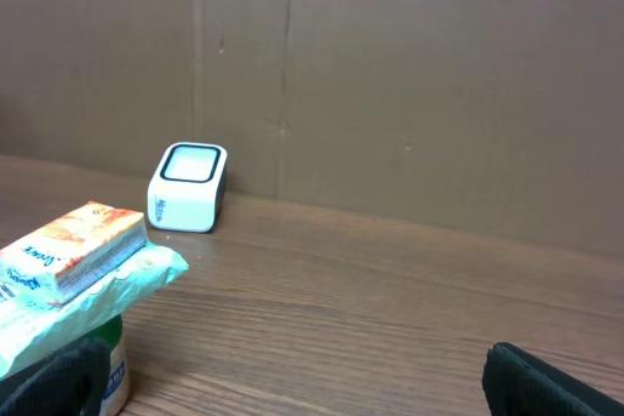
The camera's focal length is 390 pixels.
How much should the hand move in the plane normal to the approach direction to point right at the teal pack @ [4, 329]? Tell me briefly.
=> Move 6 inches left and 3 inches down.
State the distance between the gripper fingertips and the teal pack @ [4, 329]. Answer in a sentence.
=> Distance from the claw tips to the teal pack @ [4, 329] is estimated at 8 inches.
